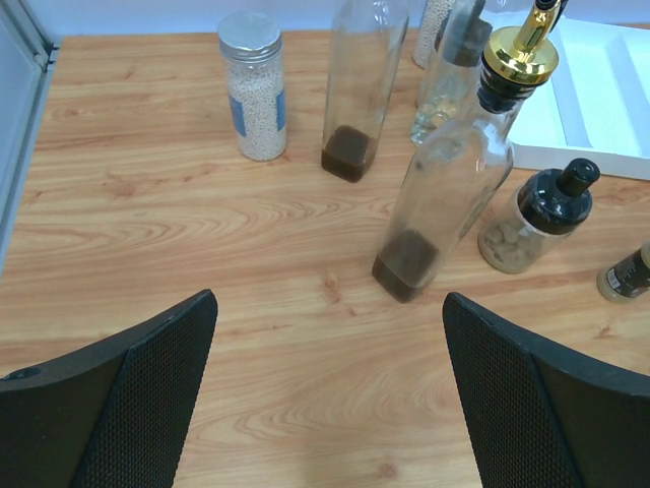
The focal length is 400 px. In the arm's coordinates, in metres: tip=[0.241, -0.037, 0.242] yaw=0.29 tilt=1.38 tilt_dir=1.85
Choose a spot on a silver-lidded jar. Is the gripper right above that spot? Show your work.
Silver-lidded jar: pixel (249, 35)
Spot straight below the gripper: (315, 399)
Error right in the picture ≈ -0.071 m
Error up in the picture ≈ 0.284 m
Picture right, in the arm's axes = (cos(yaw), sin(yaw)) = (cos(0.29), sin(0.29)) = (0.958, 0.286)
Picture up, in the arm's axes = (-sin(yaw), cos(yaw)) = (-0.286, 0.958)
Move = error right × picture right + error up × picture up = -0.071 × (0.958, 0.286) + 0.284 × (-0.286, 0.958) = (-0.149, 0.252) m
New position = tip + move = (0.241, -0.037) + (-0.149, 0.252) = (0.092, 0.215) m
Distance to move = √((-0.149)² + 0.252²) = 0.293 m
Lined up (within 0.02 m)? 0.293 ≥ 0.02, so no
